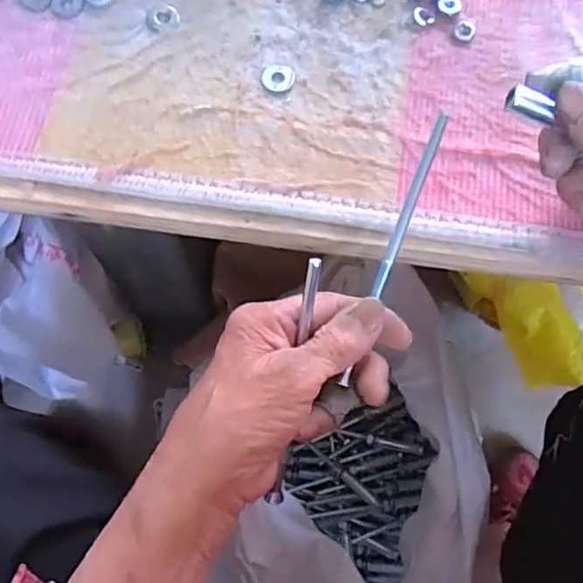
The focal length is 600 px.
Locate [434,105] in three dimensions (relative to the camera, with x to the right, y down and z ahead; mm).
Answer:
(85, -110, 353)

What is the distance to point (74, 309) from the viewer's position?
60.1cm

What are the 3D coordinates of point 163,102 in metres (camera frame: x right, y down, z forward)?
(-0.073, -0.109, 0.349)

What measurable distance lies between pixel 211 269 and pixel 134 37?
0.34m

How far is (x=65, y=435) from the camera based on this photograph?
0.35 metres

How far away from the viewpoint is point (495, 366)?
789 mm

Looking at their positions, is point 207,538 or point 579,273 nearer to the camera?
point 207,538

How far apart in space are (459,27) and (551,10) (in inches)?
2.48

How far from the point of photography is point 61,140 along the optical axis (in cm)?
33.9

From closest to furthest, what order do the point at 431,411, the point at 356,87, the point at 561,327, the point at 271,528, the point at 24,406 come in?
the point at 356,87 → the point at 271,528 → the point at 431,411 → the point at 561,327 → the point at 24,406

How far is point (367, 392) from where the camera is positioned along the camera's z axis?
0.946 feet

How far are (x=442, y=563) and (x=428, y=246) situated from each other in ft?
0.95

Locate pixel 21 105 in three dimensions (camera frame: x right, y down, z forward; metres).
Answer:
(-0.153, -0.105, 0.345)

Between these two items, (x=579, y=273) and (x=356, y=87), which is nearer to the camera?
(x=579, y=273)

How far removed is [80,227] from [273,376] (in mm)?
403

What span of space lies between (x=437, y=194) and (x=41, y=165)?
0.716ft

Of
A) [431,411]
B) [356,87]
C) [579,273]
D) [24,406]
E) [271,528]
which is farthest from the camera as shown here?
[24,406]

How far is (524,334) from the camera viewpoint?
62.5cm

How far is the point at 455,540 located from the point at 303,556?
0.12 meters

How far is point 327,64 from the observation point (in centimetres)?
36.2

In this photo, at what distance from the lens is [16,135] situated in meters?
0.34

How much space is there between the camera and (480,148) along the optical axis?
0.34 metres
